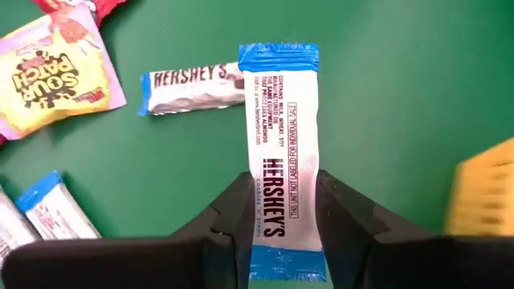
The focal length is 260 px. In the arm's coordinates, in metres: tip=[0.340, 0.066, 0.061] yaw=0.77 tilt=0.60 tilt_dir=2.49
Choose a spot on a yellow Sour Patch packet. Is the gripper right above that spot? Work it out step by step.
Yellow Sour Patch packet: pixel (52, 67)
Going straight down, the gripper lands at: (281, 189)
Offset right in the image ≈ -0.155 m
Offset up in the image ≈ 0.085 m
Image right, in the arm's axes = (cos(yaw), sin(yaw)) = (cos(0.77), sin(0.77)) = (0.718, 0.696)
Image up, in the arm's axes = (-sin(yaw), cos(yaw)) = (-0.696, 0.718)
Move = offset right × image right + offset up × image up = -0.155 × (0.718, 0.696) + 0.085 × (-0.696, 0.718) = (-0.170, -0.047) m
Goal = tip + move = (0.340, 0.066) + (-0.170, -0.047) = (0.170, 0.019) m
Length of the move = √((-0.170)² + (-0.047)²) = 0.176 m
Lined up (within 0.02 m)? 0.176 ≥ 0.02, so no
